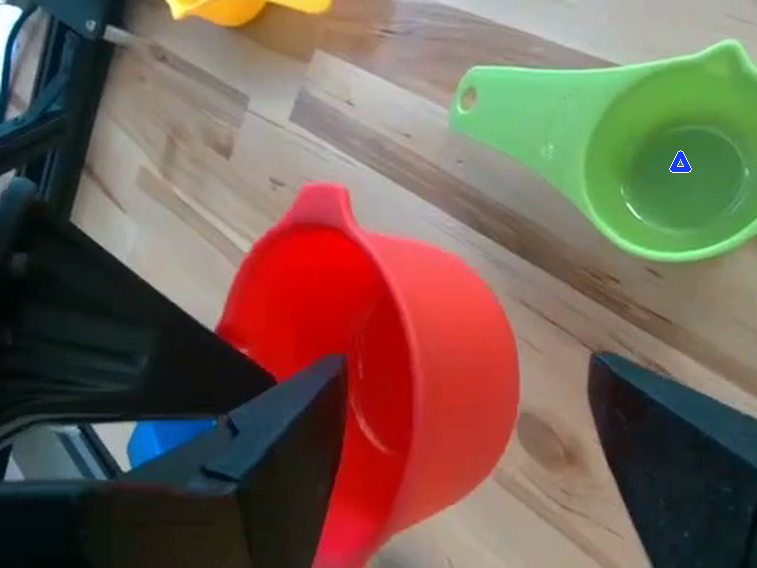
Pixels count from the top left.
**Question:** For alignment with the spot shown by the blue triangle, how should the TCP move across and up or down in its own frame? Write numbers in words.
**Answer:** right eighty-five millimetres, then up thirty-two millimetres

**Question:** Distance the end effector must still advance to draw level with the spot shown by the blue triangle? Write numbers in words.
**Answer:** one hundred one millimetres

